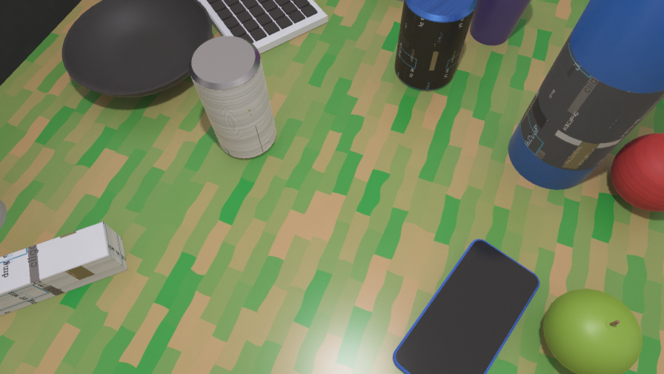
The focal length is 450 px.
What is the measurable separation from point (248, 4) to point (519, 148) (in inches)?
15.29

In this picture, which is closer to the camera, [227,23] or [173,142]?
[173,142]

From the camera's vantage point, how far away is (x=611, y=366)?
0.343 m

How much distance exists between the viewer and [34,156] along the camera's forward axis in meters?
0.508

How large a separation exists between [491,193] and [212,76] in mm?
304

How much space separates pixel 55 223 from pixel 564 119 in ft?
1.661

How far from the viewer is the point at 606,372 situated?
0.346 meters

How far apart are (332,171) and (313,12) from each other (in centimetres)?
23.3

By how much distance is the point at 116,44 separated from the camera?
1.902 feet

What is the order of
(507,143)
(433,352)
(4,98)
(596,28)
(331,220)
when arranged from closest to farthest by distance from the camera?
(596,28)
(433,352)
(331,220)
(507,143)
(4,98)

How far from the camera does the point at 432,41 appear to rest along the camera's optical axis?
472 mm

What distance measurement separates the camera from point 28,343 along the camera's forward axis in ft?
1.347

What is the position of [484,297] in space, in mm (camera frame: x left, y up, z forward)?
(-140, -102, 414)

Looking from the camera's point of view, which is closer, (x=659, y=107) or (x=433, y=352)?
(x=433, y=352)

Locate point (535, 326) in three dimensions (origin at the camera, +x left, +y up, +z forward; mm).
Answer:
(-185, -127, 409)

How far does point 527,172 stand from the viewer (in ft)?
1.553

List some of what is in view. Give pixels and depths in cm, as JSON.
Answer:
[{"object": "bowl", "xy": [135, 45], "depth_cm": 58.2}, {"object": "phone", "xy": [468, 315], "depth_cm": 40.7}, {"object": "can", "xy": [234, 95], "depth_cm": 40.5}]

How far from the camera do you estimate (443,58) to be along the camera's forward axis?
0.494m
